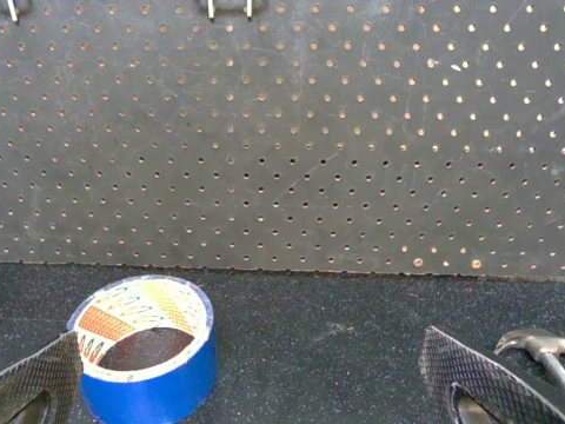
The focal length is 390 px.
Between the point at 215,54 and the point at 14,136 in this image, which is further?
the point at 14,136

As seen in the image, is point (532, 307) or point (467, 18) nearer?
point (467, 18)

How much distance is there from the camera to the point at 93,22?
11.12 inches

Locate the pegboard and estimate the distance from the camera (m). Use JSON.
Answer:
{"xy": [253, 153], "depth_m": 0.316}

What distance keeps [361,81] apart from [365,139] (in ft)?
0.143

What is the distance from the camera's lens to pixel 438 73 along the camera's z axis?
0.958ft

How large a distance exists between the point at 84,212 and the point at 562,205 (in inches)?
15.83

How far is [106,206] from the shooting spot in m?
0.334

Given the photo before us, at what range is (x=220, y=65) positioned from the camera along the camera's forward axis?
0.292 m

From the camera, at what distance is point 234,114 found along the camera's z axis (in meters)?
0.305

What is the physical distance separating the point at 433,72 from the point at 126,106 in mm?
237

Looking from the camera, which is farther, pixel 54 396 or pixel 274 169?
pixel 274 169

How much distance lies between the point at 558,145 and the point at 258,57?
23.6 centimetres

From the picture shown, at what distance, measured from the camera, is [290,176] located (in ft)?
1.057

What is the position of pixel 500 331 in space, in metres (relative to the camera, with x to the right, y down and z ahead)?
(0.165, 0.091, 0.304)

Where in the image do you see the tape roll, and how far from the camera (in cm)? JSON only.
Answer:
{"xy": [146, 356], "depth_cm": 26.9}

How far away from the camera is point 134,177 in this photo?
1.065 feet

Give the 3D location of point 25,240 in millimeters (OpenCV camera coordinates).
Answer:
(-244, 27, 345)

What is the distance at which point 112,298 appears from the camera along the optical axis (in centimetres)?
25.9
